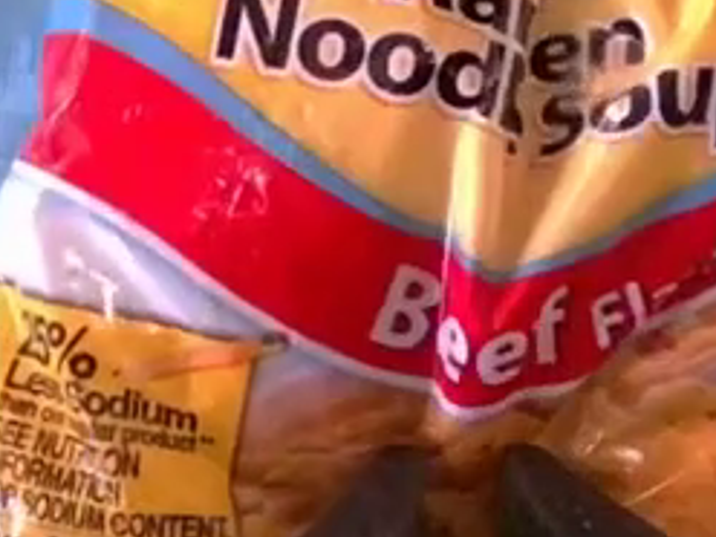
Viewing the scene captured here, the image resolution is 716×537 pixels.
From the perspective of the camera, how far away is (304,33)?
93 millimetres

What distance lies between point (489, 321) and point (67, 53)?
5.0cm

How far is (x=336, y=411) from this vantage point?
3.85 inches

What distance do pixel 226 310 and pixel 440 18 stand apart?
36mm

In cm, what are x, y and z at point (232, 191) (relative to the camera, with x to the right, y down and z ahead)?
(-1.2, -0.8, 9.4)

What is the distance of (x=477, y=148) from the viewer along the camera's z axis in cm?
9.3

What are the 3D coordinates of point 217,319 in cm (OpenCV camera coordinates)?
(-1.4, 0.5, 9.6)

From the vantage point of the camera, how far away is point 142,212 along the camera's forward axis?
9.5 cm

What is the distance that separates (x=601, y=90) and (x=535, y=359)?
0.028 meters

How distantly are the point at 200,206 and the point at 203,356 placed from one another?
1.5 cm

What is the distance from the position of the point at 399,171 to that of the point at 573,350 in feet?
0.085

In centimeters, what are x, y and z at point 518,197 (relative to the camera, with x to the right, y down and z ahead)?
(1.6, -0.7, 9.4)

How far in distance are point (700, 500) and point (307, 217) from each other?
1.95 inches

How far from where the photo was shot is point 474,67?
0.093 meters

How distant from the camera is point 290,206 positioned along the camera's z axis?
0.094 m

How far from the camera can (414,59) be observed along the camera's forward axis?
0.093m

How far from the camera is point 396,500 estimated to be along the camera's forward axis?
8.9cm

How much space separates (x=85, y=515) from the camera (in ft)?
0.331
